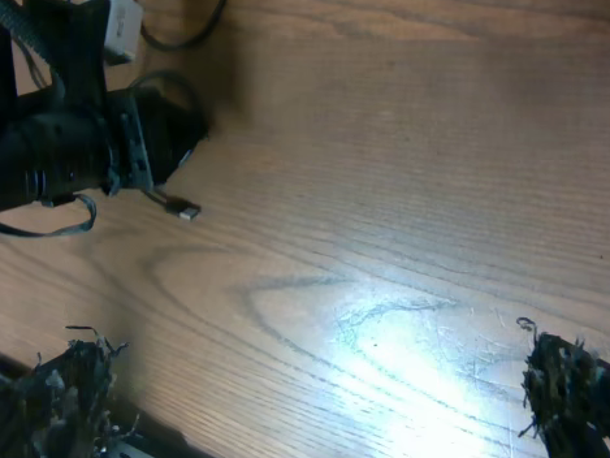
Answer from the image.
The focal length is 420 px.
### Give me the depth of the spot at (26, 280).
50.0 cm

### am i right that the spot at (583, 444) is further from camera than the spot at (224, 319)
no

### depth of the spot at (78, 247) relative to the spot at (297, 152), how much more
11.6 cm

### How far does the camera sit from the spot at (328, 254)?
33.7 cm

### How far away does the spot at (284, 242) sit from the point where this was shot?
35.2 cm

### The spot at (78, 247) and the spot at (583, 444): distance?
48.2 cm

